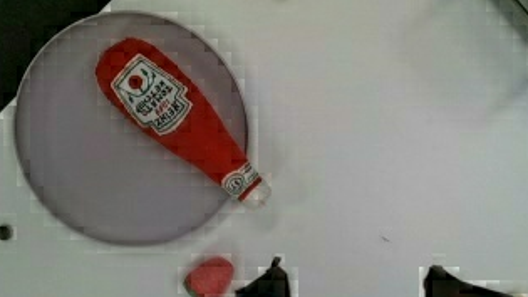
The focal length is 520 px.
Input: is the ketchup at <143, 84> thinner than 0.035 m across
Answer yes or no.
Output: No
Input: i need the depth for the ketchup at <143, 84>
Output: ~47.5 cm
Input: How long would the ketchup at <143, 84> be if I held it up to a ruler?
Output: ~20.8 cm
